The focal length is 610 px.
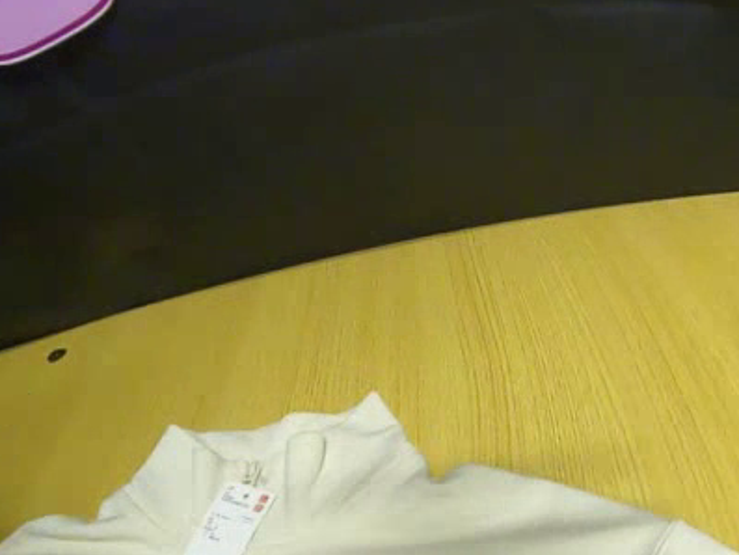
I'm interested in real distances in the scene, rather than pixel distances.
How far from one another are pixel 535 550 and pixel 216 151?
1.322 ft

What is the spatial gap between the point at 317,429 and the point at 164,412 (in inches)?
6.41

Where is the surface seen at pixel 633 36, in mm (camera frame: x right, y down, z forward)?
(215, -238, 419)

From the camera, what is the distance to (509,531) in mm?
268

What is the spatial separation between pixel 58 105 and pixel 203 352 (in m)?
0.283

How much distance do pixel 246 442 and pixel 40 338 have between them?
40.9 centimetres

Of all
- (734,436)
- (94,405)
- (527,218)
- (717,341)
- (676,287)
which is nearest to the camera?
(734,436)

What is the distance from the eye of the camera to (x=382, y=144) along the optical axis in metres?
0.497

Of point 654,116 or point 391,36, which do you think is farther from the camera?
point 654,116

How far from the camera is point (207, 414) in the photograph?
1.459ft

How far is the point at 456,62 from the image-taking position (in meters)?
0.434

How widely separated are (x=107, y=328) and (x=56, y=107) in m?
0.326

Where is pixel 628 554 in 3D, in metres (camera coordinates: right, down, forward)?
(0.124, 0.134, 0.228)

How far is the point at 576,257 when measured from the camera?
507mm

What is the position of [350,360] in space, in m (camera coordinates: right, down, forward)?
(-0.014, 0.072, 0.458)

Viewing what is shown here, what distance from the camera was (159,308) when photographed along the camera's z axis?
0.634m

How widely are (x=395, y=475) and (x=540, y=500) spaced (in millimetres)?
85

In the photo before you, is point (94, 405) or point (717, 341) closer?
point (717, 341)

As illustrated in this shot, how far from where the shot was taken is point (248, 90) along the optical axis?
0.434m

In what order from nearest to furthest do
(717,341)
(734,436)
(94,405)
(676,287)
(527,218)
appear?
(734,436), (717,341), (676,287), (94,405), (527,218)

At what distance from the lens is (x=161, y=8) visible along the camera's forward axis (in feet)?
1.203

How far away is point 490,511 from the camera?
28.3 cm
